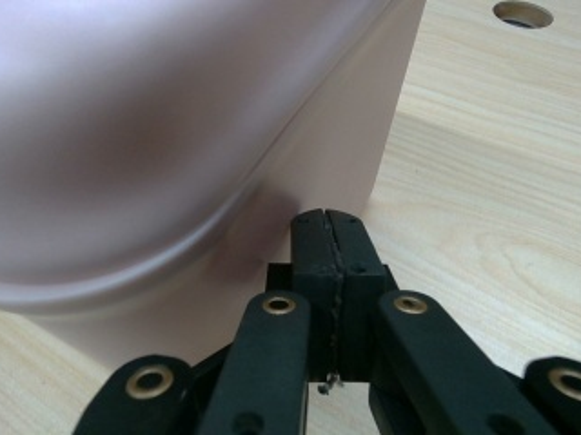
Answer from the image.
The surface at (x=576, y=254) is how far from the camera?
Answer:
19.9 cm
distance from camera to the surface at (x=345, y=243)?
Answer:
9.1 cm
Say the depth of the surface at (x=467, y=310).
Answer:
18.0 cm
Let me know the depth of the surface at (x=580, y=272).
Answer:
19.3 cm
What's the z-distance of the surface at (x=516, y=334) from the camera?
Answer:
17.4 cm
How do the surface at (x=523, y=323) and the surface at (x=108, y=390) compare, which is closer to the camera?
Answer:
the surface at (x=108, y=390)
